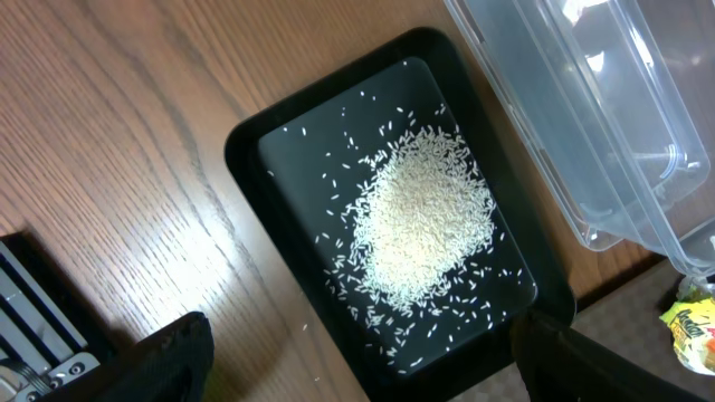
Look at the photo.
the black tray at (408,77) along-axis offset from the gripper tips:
24.2 cm
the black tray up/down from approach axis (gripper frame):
3.3 cm up
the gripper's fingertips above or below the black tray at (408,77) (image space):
below
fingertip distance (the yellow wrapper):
38.2 cm
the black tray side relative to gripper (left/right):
right
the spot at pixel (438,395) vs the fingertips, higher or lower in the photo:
lower
